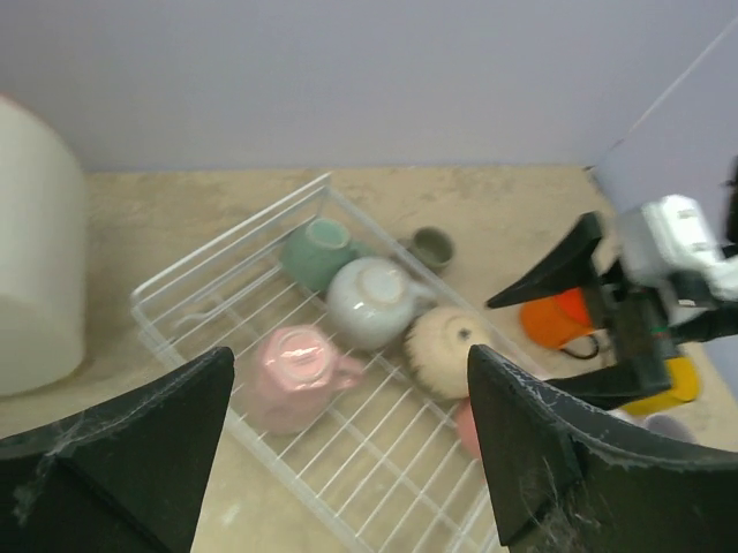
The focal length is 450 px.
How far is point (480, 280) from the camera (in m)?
0.687
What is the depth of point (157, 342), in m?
0.471
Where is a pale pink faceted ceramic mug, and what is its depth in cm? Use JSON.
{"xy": [298, 369], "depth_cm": 37.2}
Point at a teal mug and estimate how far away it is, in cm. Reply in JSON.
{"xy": [318, 247], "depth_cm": 50.6}
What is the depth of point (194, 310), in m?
0.533
